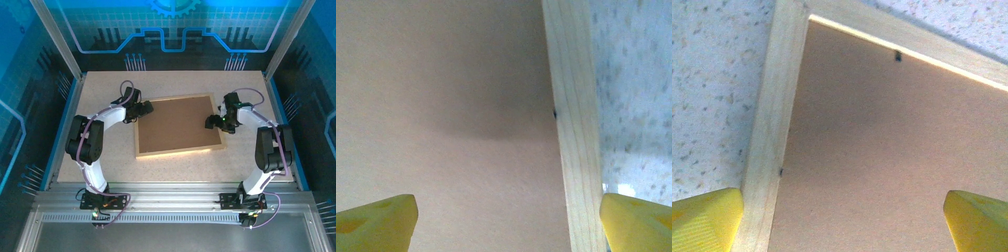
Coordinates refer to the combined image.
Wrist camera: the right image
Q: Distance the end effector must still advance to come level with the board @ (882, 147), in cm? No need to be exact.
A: Something like 6 cm.
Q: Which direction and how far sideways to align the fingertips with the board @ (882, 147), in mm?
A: Estimate: 29 mm right.
